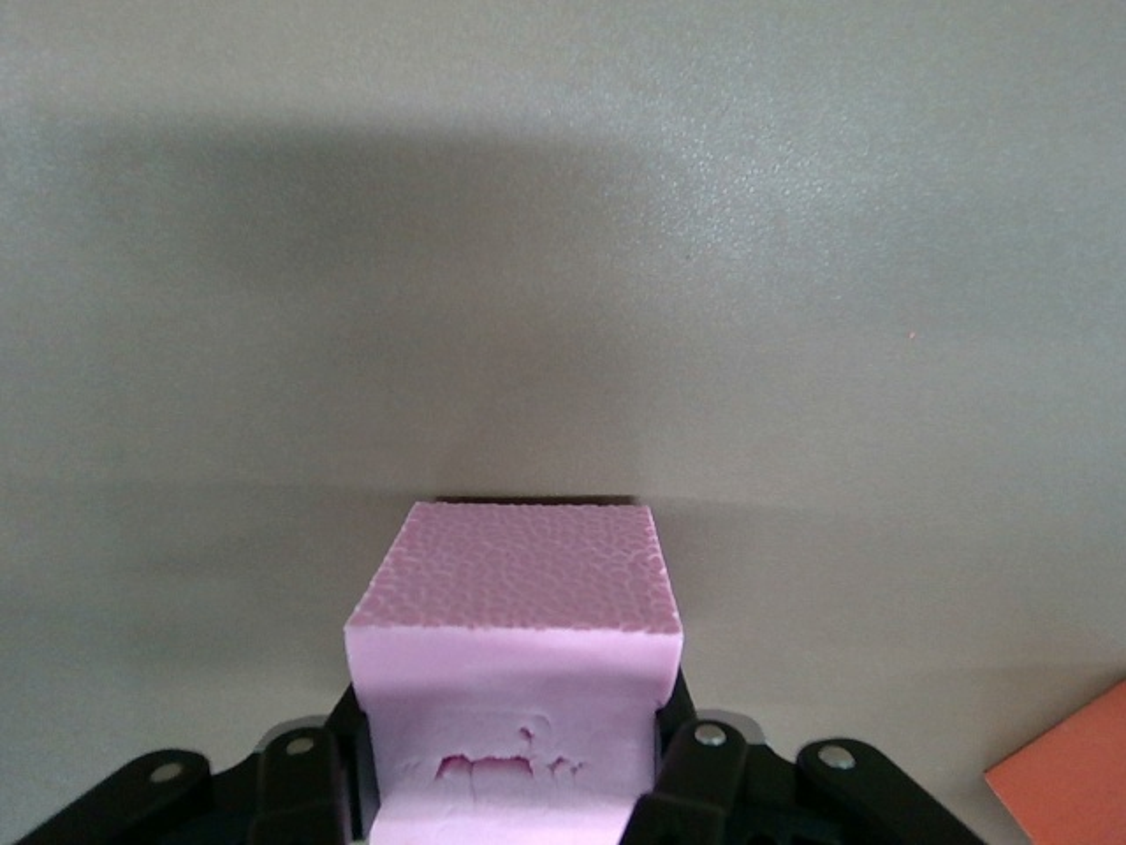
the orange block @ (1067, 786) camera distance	19.7 cm
